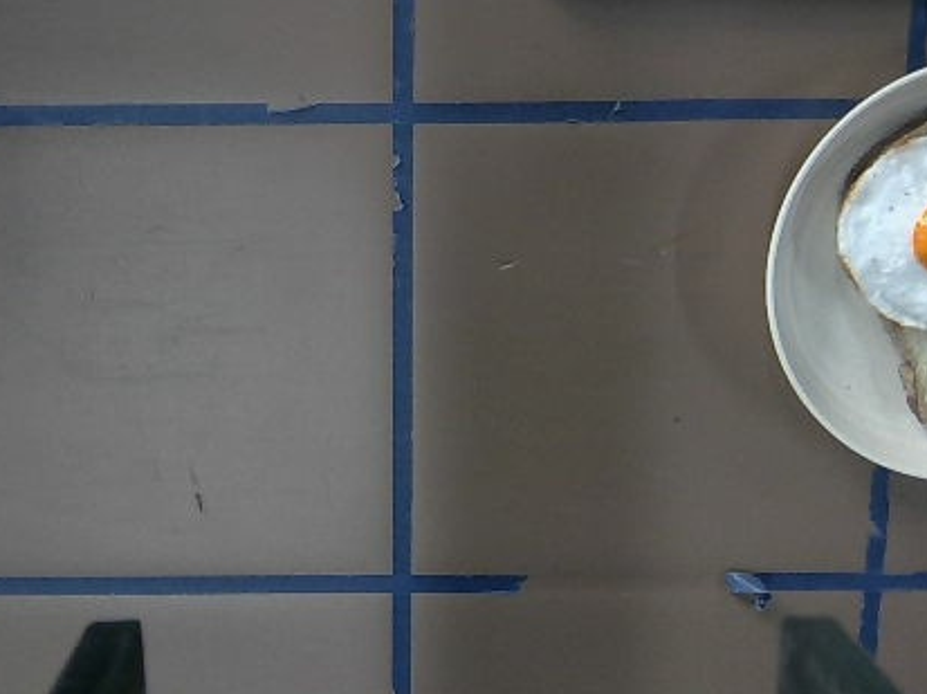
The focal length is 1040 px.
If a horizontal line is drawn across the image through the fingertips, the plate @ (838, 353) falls above it.
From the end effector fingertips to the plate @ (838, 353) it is 40.2 centimeters.
